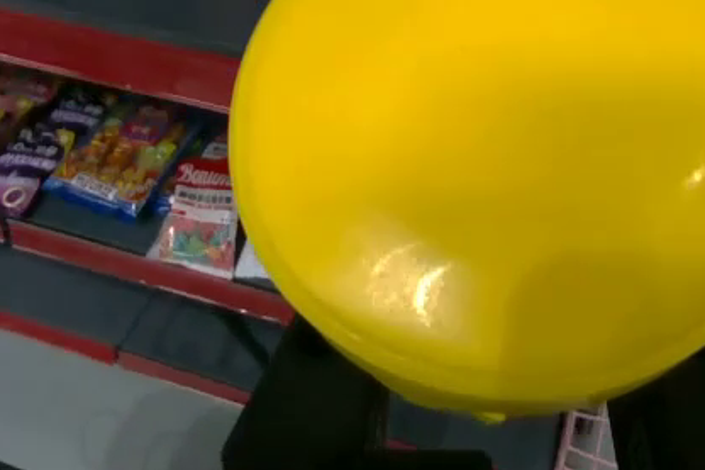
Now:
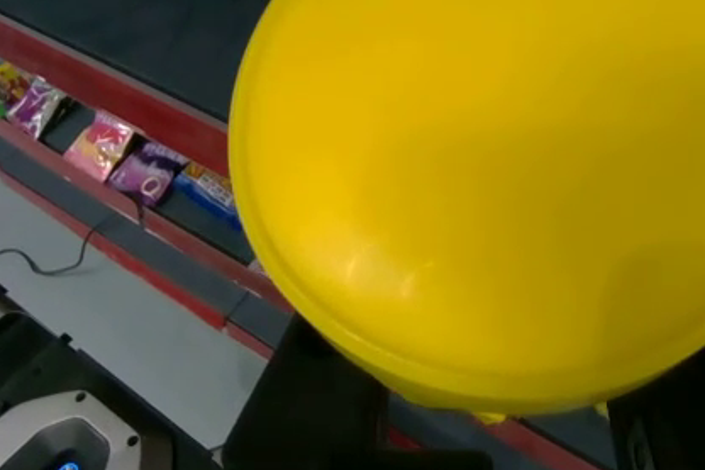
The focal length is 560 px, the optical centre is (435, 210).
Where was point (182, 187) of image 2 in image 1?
[54, 191]
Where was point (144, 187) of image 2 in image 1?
[6, 199]
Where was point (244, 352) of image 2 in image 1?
[143, 381]
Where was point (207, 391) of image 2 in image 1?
[106, 432]
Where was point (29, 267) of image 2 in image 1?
out of view
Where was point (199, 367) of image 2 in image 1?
[91, 409]
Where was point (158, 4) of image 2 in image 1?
out of view
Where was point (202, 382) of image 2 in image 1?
[98, 424]
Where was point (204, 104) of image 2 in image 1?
[102, 18]
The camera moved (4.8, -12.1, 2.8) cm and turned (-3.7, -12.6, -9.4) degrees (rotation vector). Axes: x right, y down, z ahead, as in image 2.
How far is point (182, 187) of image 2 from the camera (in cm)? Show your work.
Match in image 1: (54, 191)
Lens distortion: small
With the camera's turn undone = (54, 191) rotated by (3.7, 12.6, 9.4) degrees = (220, 113)
Disparity in y = 113 - 187 = -74 px
Pixels from centre = 113 - 210 = -97 px
Depth = (focal length * move down - pixels from centre * move ahead) / disparity = (560 * (-12.1) - (-97) * 2.8) / (-74) = (-6776 - (-271.6)) / (-74) = -6504.4 / (-74) = 87.9 cm
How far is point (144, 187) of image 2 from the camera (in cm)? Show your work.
Match in image 1: (6, 199)
Lens distortion: small
With the camera's turn undone = (6, 199) rotated by (3.7, 12.6, 9.4) degrees = (182, 114)
Disparity in y = 114 - 187 = -73 px
Pixels from centre = 114 - 210 = -96 px
Depth = (focal length * move down - pixels from centre * move ahead) / disparity = (560 * (-12.1) - (-96) * 2.8) / (-73) = (-6776 - (-268.8)) / (-73) = -6507.2 / (-73) = 89.1 cm
